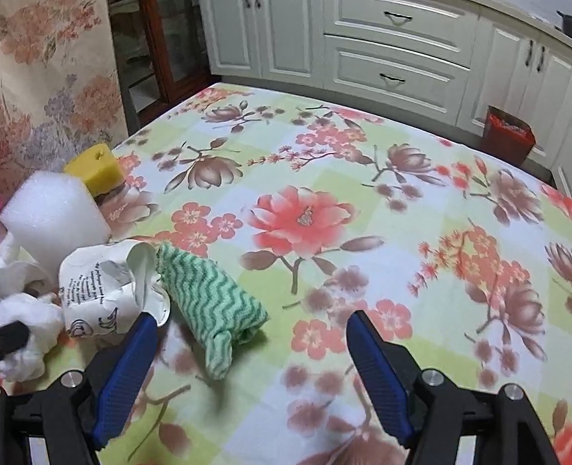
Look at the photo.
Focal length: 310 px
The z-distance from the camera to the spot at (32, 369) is 13.4 cm.
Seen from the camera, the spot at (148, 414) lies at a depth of 13.7 cm.
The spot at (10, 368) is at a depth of 12.0 cm.
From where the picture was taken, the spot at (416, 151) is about 29.2 cm away.
